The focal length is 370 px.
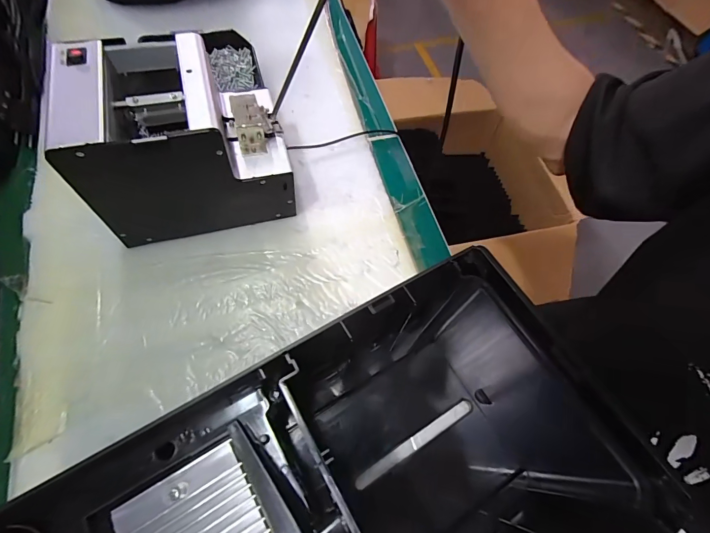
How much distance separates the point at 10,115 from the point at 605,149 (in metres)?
0.630

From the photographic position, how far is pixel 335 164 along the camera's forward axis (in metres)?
0.461

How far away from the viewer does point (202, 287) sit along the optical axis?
0.374 m

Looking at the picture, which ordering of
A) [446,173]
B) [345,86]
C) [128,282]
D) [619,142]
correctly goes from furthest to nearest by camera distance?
[446,173], [345,86], [128,282], [619,142]

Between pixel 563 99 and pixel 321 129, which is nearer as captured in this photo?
pixel 563 99

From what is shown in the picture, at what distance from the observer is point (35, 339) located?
0.338 metres

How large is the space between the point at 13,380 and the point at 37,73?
1.297 ft

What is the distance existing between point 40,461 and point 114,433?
5.4cm

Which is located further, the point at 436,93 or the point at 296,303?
the point at 436,93

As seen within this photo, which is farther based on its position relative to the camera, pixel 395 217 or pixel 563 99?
pixel 395 217

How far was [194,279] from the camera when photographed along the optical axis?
376mm

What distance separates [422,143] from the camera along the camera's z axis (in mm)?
998

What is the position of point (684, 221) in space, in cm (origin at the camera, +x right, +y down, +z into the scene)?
(24.5, -3.3, 27.1)

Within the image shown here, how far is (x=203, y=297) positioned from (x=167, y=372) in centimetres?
7.6

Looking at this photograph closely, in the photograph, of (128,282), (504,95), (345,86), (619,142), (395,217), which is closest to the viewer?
(619,142)

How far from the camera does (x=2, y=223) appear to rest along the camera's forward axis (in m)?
0.404

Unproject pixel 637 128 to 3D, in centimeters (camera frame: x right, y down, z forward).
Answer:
(19.9, -9.7, 25.7)

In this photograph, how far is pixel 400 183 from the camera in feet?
1.530

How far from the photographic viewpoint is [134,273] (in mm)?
372

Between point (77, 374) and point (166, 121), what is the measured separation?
24.5cm

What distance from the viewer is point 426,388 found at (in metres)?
0.339

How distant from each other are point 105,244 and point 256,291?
16.8cm

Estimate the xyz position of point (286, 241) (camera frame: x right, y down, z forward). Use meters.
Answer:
(-0.076, -0.028, 0.406)
